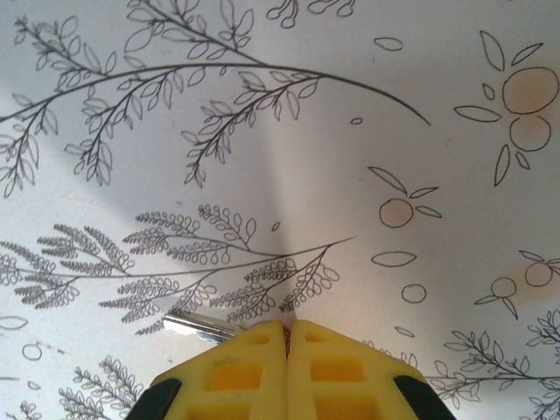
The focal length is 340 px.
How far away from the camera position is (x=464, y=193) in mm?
86

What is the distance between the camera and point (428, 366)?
9.4 cm

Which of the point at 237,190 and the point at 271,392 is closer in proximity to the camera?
the point at 271,392

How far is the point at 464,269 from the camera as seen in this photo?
89 millimetres

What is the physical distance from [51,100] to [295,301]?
0.286 ft

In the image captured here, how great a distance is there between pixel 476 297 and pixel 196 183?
8.1cm

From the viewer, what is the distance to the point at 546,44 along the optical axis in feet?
0.259

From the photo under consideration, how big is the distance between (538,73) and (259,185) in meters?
0.073

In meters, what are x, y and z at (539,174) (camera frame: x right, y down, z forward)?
(0.064, -0.009, 0.084)

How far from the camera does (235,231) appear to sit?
0.094 metres

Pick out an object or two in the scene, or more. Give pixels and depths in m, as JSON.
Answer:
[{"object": "key", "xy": [197, 325], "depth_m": 0.099}]

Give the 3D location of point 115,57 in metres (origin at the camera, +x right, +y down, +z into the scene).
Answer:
(-0.044, -0.040, 0.089)

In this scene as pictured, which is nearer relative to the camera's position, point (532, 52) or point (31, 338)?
point (532, 52)

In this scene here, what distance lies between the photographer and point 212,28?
0.086m

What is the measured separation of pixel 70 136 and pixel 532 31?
0.120 meters

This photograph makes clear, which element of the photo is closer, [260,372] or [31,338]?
[260,372]

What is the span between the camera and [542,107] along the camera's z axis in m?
0.081

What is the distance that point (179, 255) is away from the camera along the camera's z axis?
3.79 inches
